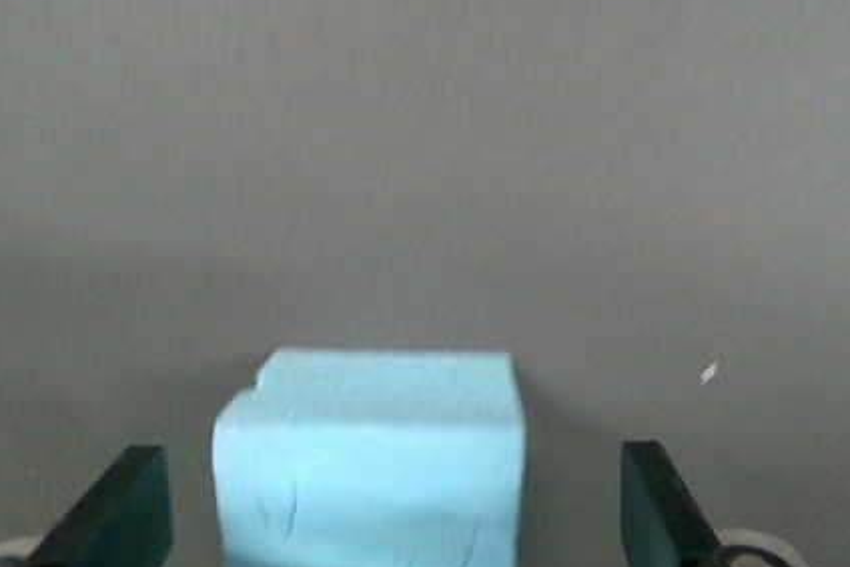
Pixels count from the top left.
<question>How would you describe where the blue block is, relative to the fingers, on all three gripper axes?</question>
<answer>Left 0.6 centimeters, up 0.9 centimeters, back 0.8 centimeters</answer>
